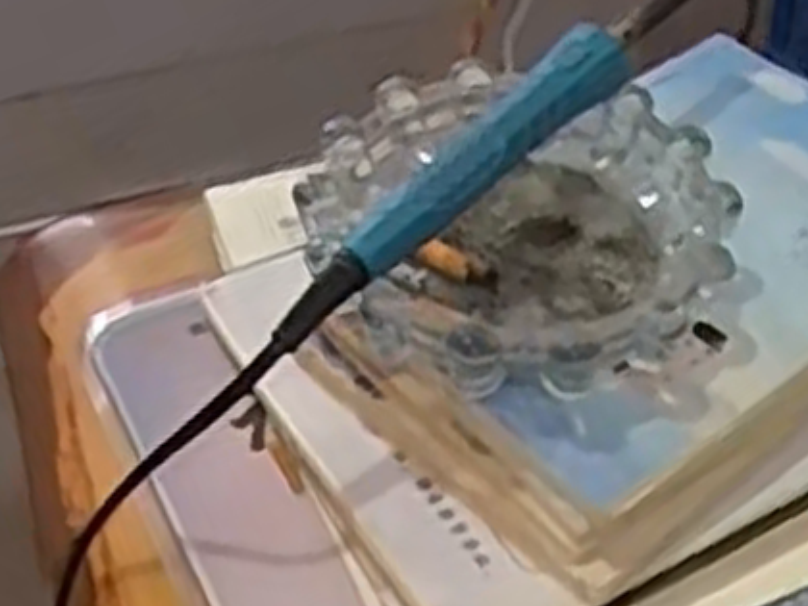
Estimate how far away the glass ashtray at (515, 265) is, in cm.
46.1
